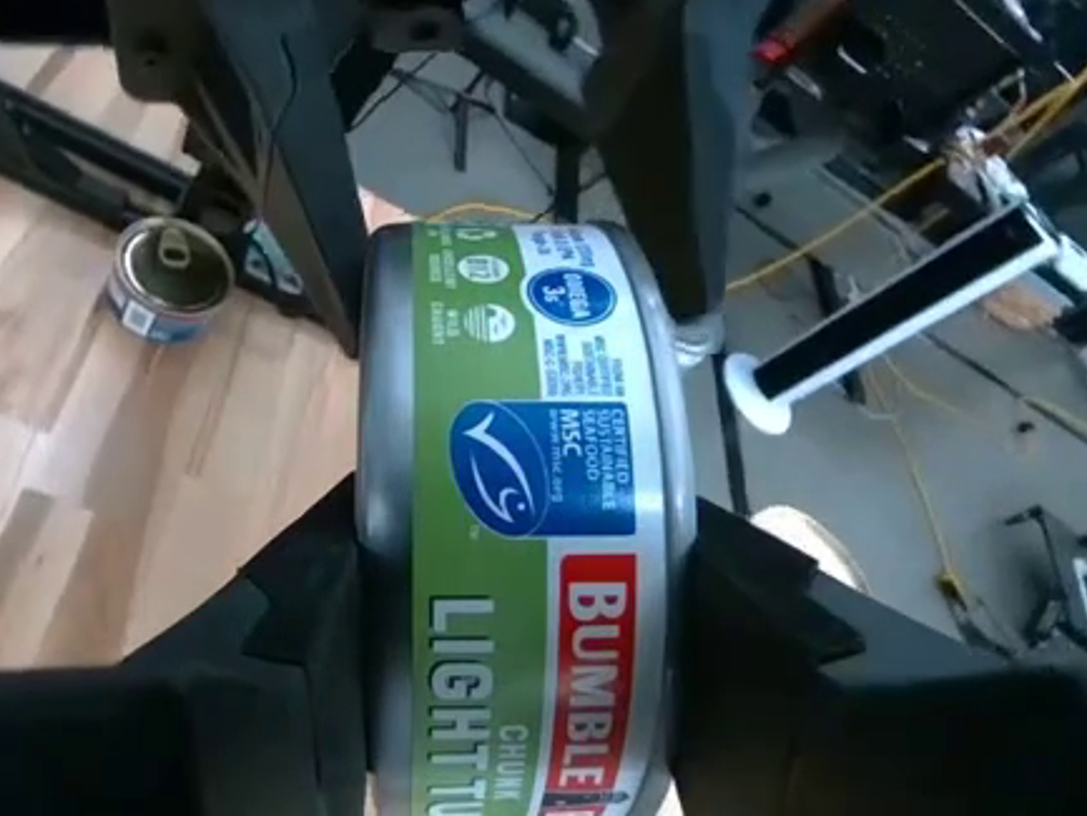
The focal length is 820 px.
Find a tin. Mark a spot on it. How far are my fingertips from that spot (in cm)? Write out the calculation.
Where the fingertips would meet: pixel (519, 502), depth ≈ 10.9 cm
Tin: pixel (528, 500), depth ≈ 8.3 cm
Forward = object depth − fingertip depth = 8.3 − 10.9 = -2.6 cm
Right of the fingertips ≈ -0.2 cm
Down from the fingertips ≈ -0.5 cm
Distance = √(forward² + right² + down²) = √((-2.6)² + (-0.2)² + (-0.5)²) = 2.7 cm
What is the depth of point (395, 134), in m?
2.390
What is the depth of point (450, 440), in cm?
8.5
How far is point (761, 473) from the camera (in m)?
2.498
